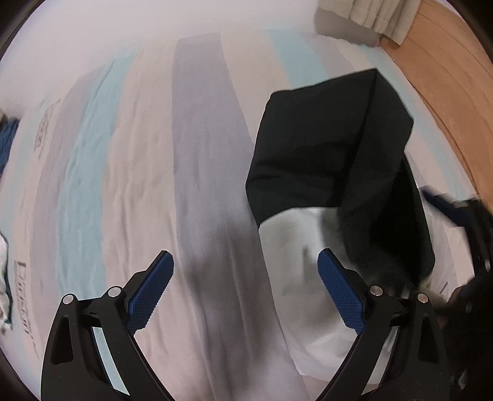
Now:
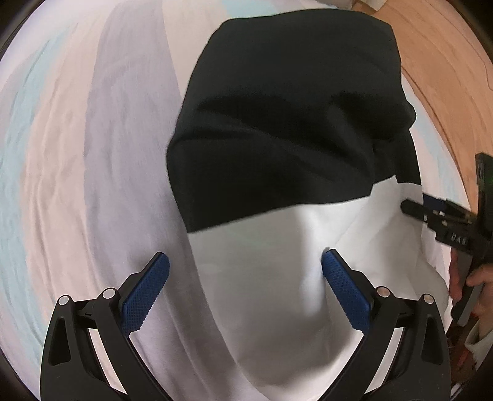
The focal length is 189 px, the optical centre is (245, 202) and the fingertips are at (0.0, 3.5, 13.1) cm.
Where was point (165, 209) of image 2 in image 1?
[242, 217]
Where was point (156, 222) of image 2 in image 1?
[235, 224]
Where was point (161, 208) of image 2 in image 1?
[240, 216]
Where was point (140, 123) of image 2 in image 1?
[222, 154]
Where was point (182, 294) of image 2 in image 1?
[247, 274]
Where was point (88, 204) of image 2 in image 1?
[179, 208]
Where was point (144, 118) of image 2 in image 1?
[224, 150]
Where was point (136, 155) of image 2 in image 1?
[219, 177]
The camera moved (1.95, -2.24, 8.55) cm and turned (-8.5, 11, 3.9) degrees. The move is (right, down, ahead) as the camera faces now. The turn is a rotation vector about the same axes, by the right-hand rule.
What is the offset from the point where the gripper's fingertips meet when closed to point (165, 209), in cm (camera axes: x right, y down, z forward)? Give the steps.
In image 1: (242, 217)
Lens distortion: too large to triangulate
Depth by eye ~ 15.8 cm
Right of the camera ~ -7.2 cm
Down from the camera ~ 0.6 cm
Offset = (right, down, depth) - fingertips = (-7.2, 0.6, 15.8) - (0.0, 3.5, 13.1) = (-7.2, -2.9, 2.7) cm
Between the fingers? no
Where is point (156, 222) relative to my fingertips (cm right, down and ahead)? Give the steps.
In image 1: (235, 224)
Lens distortion: too large to triangulate
Depth by eye ~ 15.3 cm
Right of the camera ~ -7.9 cm
Down from the camera ~ 1.7 cm
Offset = (right, down, depth) - fingertips = (-7.9, 1.7, 15.3) - (0.0, 3.5, 13.1) = (-7.9, -1.8, 2.2) cm
Between the fingers? no
